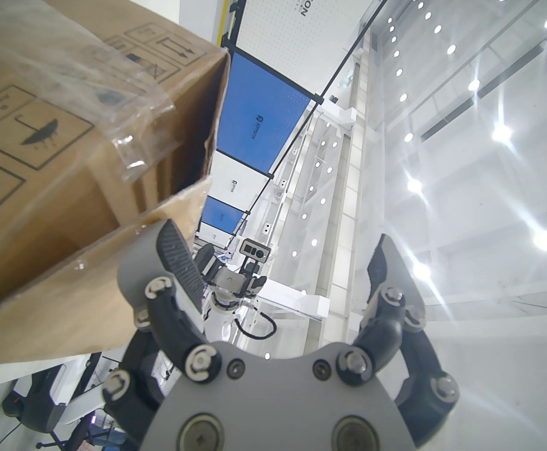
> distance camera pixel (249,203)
413 cm.
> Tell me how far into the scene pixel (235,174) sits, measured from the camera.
354 cm.
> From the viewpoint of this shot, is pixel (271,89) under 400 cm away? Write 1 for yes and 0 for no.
1
